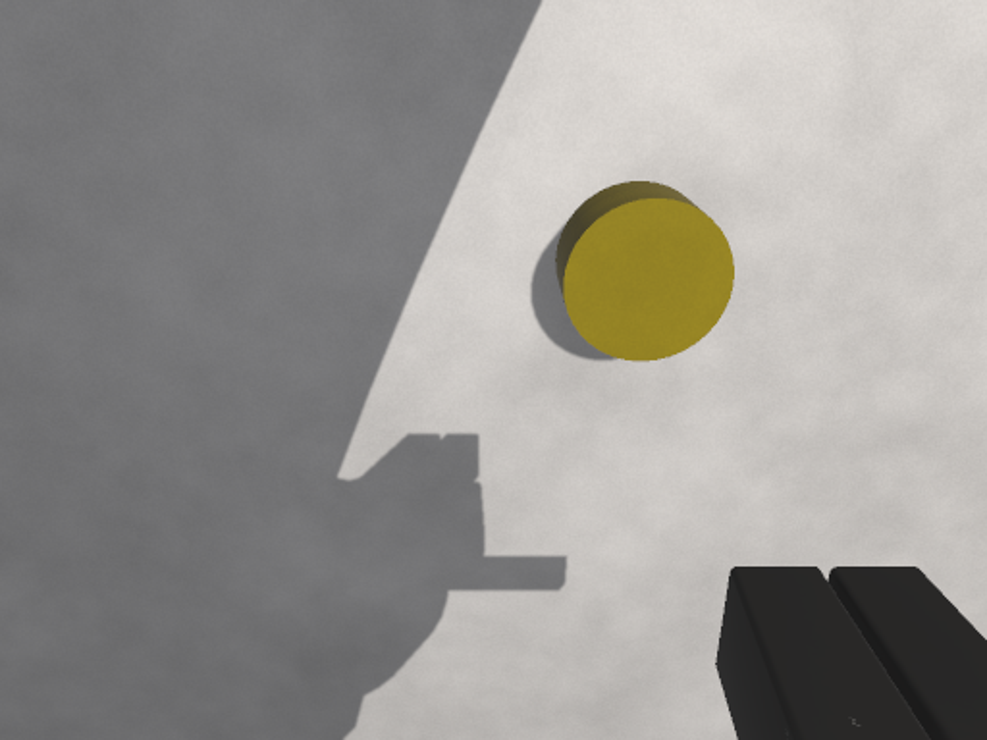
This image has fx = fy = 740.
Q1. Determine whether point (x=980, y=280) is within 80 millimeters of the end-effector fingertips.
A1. no

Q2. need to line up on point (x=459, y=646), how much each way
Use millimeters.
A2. 47 left, 144 down

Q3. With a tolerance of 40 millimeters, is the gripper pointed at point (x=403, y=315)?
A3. no

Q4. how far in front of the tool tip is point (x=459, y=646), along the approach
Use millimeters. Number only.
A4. 151

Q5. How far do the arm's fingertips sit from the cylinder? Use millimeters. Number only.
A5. 123

